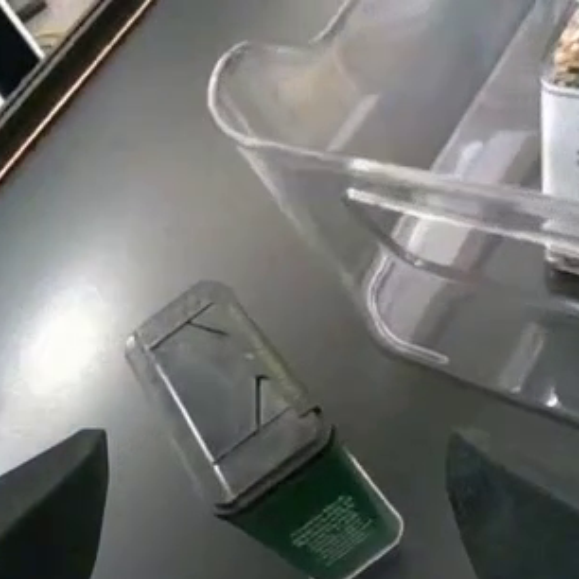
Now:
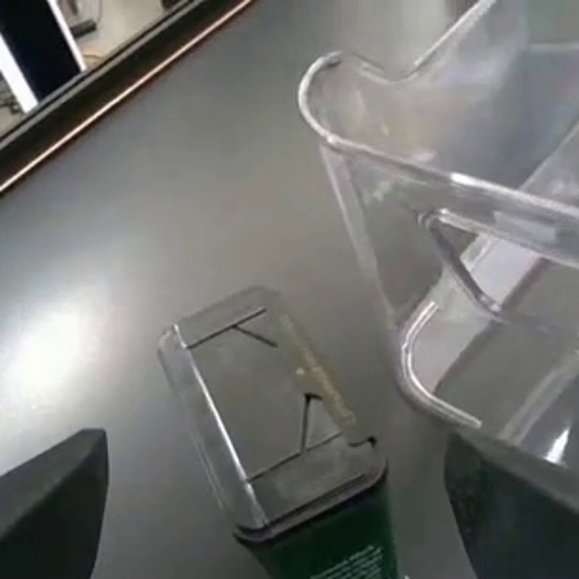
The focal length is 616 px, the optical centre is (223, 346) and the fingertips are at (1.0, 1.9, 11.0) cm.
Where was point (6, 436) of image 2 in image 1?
[24, 442]
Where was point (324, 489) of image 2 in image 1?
[279, 460]
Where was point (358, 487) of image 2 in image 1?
[308, 453]
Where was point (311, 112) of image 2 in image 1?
[220, 114]
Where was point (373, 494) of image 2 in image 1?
[325, 457]
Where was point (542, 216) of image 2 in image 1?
[447, 193]
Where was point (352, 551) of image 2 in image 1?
[324, 504]
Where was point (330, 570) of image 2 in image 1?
[308, 524]
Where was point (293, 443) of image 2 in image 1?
[249, 423]
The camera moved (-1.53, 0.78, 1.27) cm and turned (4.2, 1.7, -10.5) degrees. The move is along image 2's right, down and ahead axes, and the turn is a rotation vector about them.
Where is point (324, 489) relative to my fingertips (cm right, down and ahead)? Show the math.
Match in image 1: (279, 460)
Lens distortion: small
With the camera's turn undone = (279, 460) rotated by (-4.2, -1.7, 10.5) degrees = (235, 514)
Parallax in x = 235 − 324 = -89 px
Pixels from centre = 235 − 223 = 12 px
Depth = (focal length × move right − pixels from centre × move ahead) ÷ parallax = (616 × (-1.53) − 12 × 1.27) ÷ (-89) = (-942.48 − 15.24) ÷ (-89) = -957.72 ÷ (-89) = 10.8 cm
Right of the camera = (x − centre x) × depth ÷ focal length = (324 − 223) × 10.8 ÷ 616 = 1.8 cm
Down from the camera = (y − centre y) × depth ÷ focal length = (489 − 346) × 10.8 ÷ 616 = 2.5 cm
From the fingertips = (right, down, depth) − fingertips = (1.8, 2.5, 10.8) − (1.0, 1.9, 11.0) = (0.8, 0.6, -0.2) cm
Would closing now pinch that exact spot? yes
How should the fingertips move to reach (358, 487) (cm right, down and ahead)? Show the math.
Match in image 1: (308, 453)
Lens distortion: small
With the camera's turn undone = (308, 453) rotated by (-4.2, -1.7, 10.5) degrees = (265, 512)
Parallax in x = 265 − 358 = -93 px
Pixels from centre = 265 − 223 = 42 px
Depth = (focal length × move right − pixels from centre × move ahead) ÷ parallax = (616 × (-1.53) − 42 × 1.27) ÷ (-93) = (-942.48 − 53.34) ÷ (-93) = -995.82 ÷ (-93) = 10.7 cm
Right of the camera = (x − centre x) × depth ÷ focal length = (358 − 223) × 10.7 ÷ 616 = 2.3 cm
Down from the camera = (y − centre y) × depth ÷ focal length = (487 − 346) × 10.7 ÷ 616 = 2.4 cm
From the fingertips = (right, down, depth) − fingertips = (2.3, 2.4, 10.7) − (1.0, 1.9, 11.0) = (1.3, 0.5, -0.3) cm
Would closing now pinch that exact spot? yes
